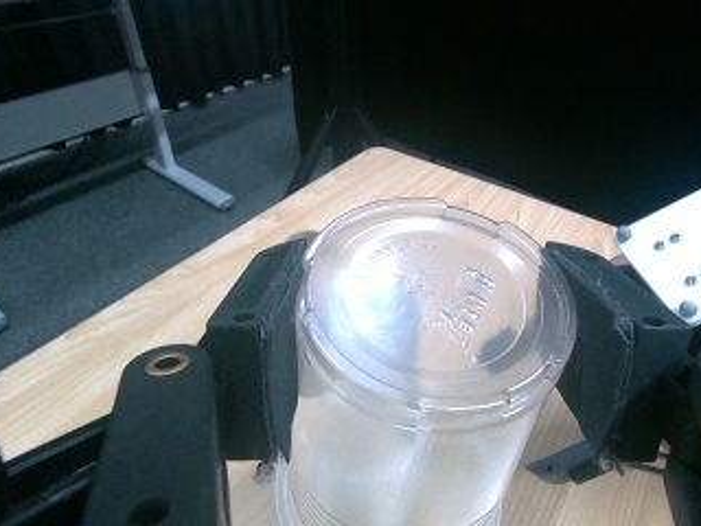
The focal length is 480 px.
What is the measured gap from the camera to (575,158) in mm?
1066

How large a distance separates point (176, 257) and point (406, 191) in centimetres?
102.8

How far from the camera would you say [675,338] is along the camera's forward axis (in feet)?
0.226

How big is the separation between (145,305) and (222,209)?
1222mm

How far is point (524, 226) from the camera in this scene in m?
0.562

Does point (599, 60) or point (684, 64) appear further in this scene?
point (599, 60)

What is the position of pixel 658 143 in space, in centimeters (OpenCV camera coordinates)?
(62.4, -24.2, 91.9)

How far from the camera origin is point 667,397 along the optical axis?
7.0 cm

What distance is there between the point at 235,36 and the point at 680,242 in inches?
98.76

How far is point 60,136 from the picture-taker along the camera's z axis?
153.4 centimetres

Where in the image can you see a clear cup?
[426, 338]

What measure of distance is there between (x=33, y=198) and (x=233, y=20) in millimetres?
1218

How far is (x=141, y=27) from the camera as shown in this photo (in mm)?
2006

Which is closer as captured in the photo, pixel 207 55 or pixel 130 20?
pixel 130 20

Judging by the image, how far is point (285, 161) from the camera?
1912mm

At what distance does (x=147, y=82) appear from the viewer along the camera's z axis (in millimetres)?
1610

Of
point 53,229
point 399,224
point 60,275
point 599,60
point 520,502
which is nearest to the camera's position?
point 399,224

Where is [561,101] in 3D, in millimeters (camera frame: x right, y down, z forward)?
(474, -361, 1033)
